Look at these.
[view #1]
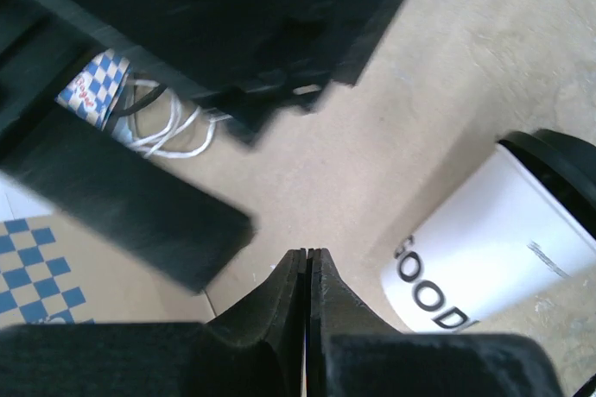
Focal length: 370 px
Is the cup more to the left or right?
right
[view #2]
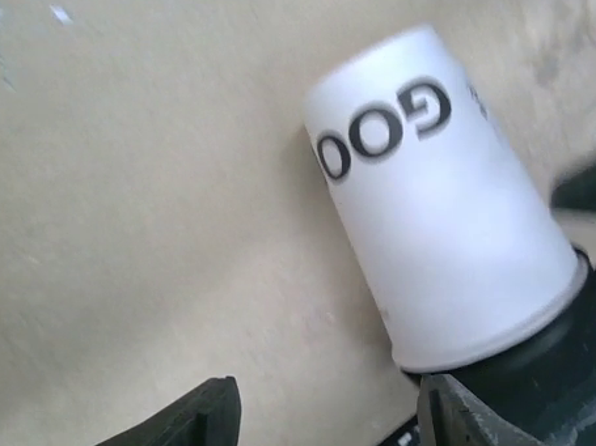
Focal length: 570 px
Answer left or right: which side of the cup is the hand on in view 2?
left
